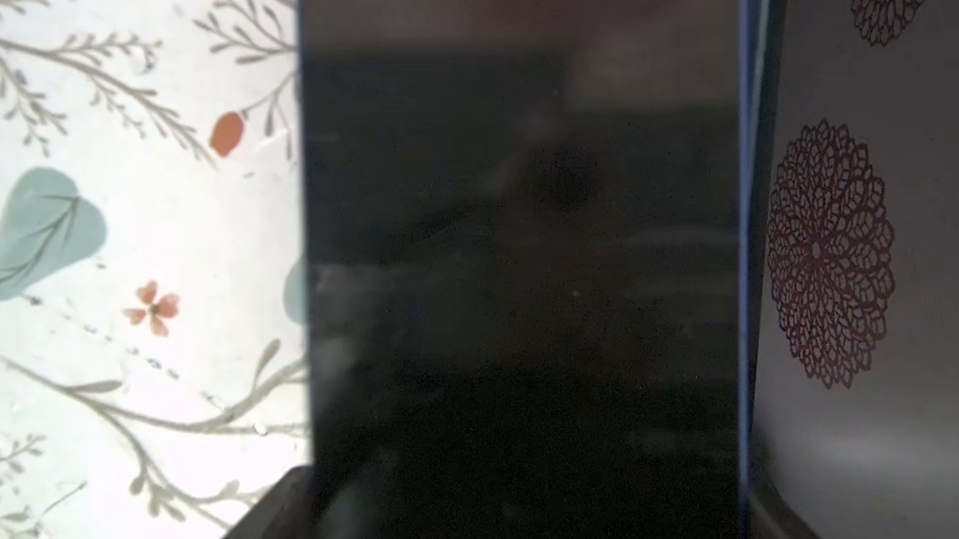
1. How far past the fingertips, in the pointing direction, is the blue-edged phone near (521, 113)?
1.8 cm forward.
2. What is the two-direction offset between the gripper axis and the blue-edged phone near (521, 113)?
0.1 cm left, 6.3 cm up.
